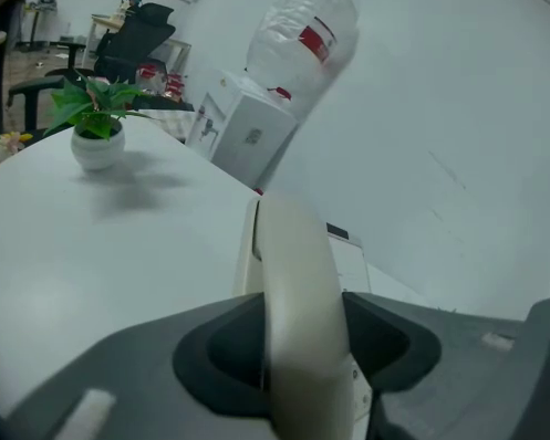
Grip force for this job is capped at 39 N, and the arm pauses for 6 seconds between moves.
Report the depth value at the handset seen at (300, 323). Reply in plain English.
The camera is 7.3 cm from the handset seen at (300, 323).
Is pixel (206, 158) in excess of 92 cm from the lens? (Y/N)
N.
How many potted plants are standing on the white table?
One
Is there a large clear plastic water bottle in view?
Yes
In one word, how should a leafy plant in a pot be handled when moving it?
Gently
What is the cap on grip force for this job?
39 N
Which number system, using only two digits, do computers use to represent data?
Binary
